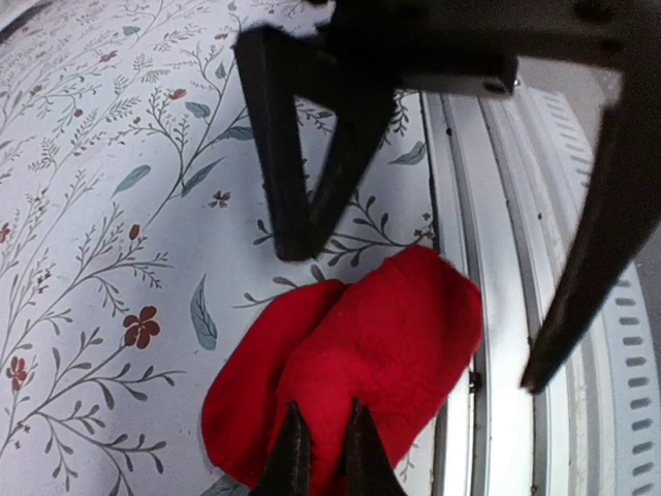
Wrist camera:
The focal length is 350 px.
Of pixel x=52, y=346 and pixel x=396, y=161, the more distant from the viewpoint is pixel x=396, y=161.
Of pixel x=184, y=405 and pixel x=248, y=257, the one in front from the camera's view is pixel x=184, y=405.
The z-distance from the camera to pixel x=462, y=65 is 9.5cm.
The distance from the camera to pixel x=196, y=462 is 10.5cm.
